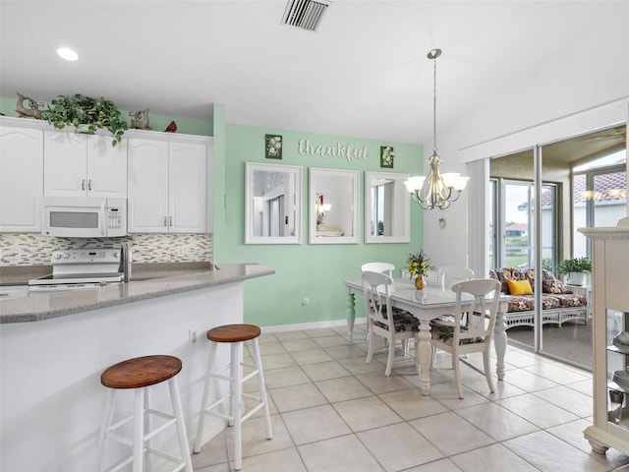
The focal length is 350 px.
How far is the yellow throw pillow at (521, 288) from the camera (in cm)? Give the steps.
Opposite edges: (508, 287), (532, 287)
Physical size: about 33.4 cm
Apparent size = 532 - 508 = 24 px
Distance from the camera = focal length * physical size / apparent size = 350 * 33.4 / 24 = 487.1 cm
